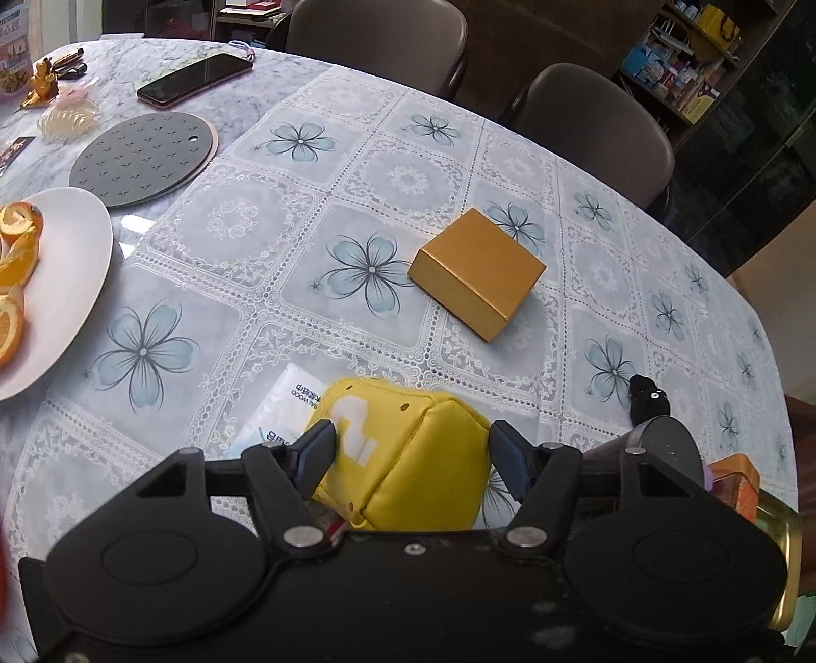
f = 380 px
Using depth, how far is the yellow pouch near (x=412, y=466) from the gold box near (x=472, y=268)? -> ~191 mm
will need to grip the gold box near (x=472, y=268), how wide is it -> ~84 mm
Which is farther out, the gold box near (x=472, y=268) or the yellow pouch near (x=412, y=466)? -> the gold box
